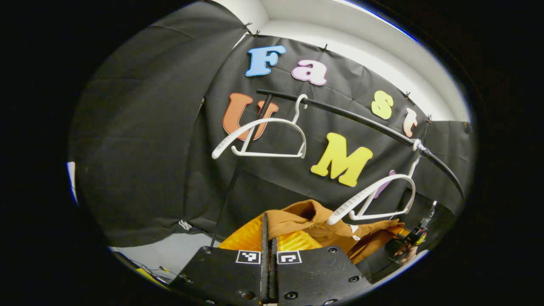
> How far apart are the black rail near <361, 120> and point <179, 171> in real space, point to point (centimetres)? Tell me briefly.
Taking depth into account, the black rail near <361, 120> and point <179, 171> are 91.3 cm apart.
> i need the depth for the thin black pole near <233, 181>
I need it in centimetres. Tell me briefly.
The estimated depth of the thin black pole near <233, 181> from the camera is 42.1 cm.
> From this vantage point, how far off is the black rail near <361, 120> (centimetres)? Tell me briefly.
The z-distance from the camera to the black rail near <361, 120> is 21.5 cm.
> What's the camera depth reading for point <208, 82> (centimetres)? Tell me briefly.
Looking through the camera, point <208, 82> is about 62.3 cm away.
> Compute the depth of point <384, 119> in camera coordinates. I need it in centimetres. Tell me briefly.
The depth of point <384, 119> is 59.1 cm.
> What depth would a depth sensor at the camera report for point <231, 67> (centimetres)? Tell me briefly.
The camera is separated from point <231, 67> by 63.8 cm.
